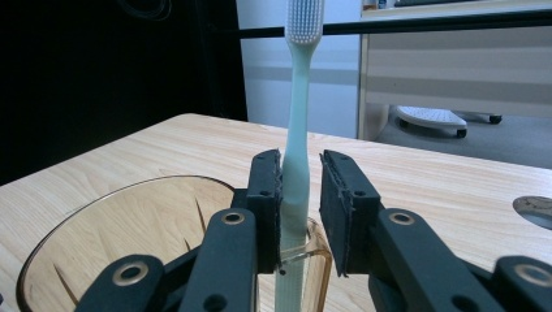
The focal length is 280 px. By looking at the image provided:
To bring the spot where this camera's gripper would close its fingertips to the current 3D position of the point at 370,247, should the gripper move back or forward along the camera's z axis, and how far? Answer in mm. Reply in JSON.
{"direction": "back", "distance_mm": 37}

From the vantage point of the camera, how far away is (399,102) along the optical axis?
1336 mm

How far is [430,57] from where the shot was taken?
119.0 cm

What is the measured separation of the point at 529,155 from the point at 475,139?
25.4 centimetres

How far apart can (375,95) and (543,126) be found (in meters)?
1.183

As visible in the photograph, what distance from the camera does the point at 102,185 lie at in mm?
340

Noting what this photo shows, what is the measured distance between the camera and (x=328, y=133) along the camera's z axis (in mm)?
1570

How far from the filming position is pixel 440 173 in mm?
301

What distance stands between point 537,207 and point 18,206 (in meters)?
0.527

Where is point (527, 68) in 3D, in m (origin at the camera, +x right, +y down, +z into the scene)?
(0.932, -0.324, 1.038)

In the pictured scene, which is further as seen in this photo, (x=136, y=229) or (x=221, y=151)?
(x=221, y=151)

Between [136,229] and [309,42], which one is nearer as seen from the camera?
[309,42]

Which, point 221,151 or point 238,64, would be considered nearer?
point 221,151

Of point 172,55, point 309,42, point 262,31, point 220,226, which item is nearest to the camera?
point 220,226

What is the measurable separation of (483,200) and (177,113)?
1461 millimetres

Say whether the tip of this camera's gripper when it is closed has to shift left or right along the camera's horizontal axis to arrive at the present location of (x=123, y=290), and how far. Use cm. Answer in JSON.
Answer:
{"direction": "left", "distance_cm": 3.7}

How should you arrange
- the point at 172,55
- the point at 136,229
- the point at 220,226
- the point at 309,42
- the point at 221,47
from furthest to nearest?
the point at 221,47 → the point at 172,55 → the point at 136,229 → the point at 309,42 → the point at 220,226

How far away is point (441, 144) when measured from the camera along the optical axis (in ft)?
5.276

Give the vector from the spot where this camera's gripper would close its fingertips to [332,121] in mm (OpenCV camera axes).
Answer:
(299, -192, 1415)

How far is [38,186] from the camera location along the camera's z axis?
0.348 meters

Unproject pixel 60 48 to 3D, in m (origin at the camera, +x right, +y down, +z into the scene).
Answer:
(-0.787, -0.393, 1.028)

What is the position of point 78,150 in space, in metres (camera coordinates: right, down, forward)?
(-0.801, -0.023, 1.144)

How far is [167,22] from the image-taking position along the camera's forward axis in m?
1.343

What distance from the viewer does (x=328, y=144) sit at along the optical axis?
1.274 ft

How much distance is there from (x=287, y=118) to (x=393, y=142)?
65.1 cm

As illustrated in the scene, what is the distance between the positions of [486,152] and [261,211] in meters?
1.805

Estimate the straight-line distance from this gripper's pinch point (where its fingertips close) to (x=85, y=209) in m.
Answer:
0.091
